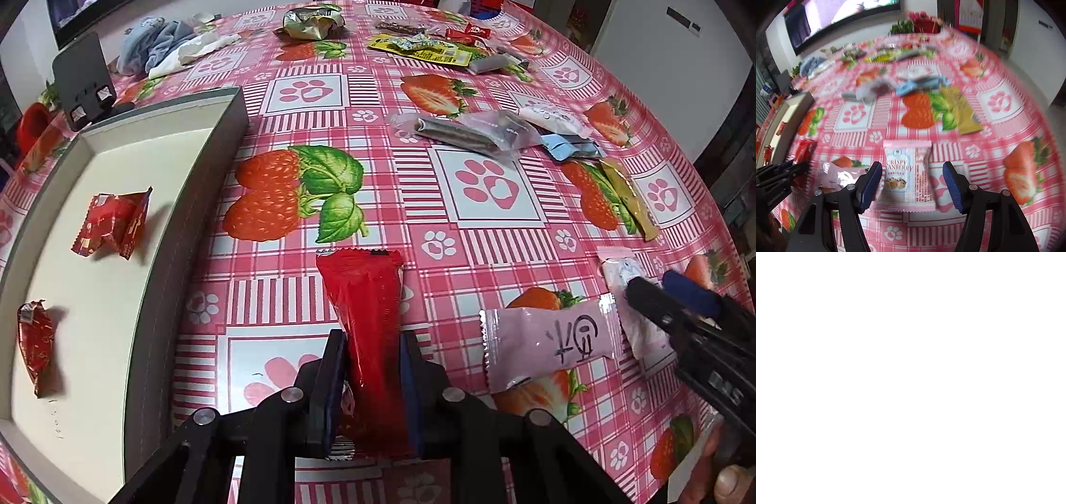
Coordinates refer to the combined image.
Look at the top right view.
To fit around the cranberry crisp packet located at 907,173, the fingers should spread 1.8 inches.
The range from the camera to the cranberry crisp packet located at 907,173 is 4.4 inches.
